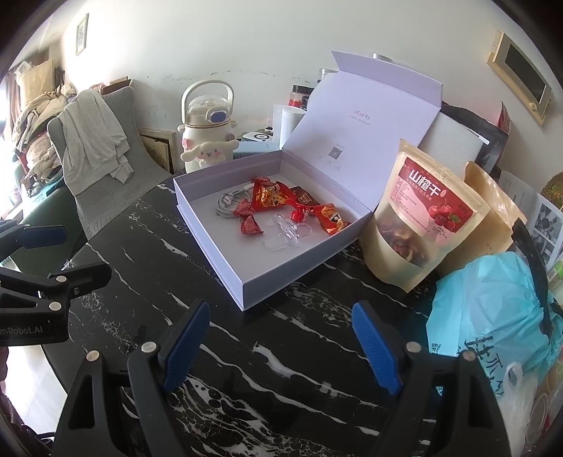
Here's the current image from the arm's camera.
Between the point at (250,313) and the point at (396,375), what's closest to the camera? The point at (396,375), I think.
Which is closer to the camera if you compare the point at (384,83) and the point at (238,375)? The point at (238,375) is nearer.
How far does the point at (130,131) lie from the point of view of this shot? It's about 703 millimetres away.
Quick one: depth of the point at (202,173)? Around 330 millimetres.
